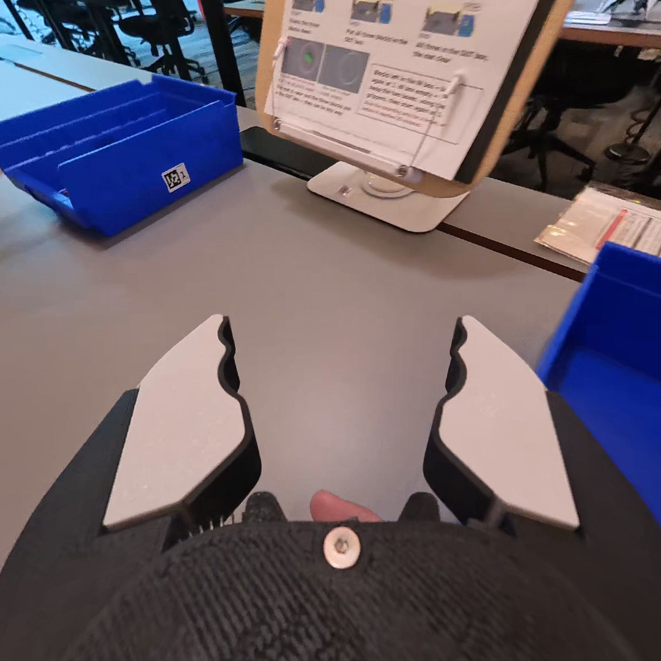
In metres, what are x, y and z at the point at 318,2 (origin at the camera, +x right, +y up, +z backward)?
(-0.012, 0.362, -0.345)

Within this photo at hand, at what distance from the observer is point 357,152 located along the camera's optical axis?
1.128 feet

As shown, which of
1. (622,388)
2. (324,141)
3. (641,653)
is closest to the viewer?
(641,653)

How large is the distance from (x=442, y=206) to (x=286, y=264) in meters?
0.247

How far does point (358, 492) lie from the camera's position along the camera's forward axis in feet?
0.774

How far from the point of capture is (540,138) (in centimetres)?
171.7

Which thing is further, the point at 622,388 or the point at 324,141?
the point at 324,141

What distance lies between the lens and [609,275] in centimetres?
24.9

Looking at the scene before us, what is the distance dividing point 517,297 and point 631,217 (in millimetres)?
252

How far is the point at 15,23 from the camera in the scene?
4.124 metres

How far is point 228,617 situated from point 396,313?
31.5 centimetres

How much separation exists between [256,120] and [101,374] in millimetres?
633

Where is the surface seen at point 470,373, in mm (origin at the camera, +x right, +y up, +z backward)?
(41, -13, -90)

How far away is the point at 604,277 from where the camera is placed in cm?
25.1

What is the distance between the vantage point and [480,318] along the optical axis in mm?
330

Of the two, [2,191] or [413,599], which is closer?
[413,599]

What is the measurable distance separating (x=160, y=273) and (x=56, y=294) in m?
0.118

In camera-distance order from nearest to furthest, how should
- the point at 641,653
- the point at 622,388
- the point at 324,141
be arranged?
the point at 641,653 < the point at 622,388 < the point at 324,141

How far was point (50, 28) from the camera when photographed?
3.607m

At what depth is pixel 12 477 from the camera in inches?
10.18

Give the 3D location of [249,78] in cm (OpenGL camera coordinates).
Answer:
(-84.0, 262.7, -328.5)

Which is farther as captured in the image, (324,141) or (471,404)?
(324,141)

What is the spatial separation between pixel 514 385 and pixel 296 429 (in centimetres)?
21.2
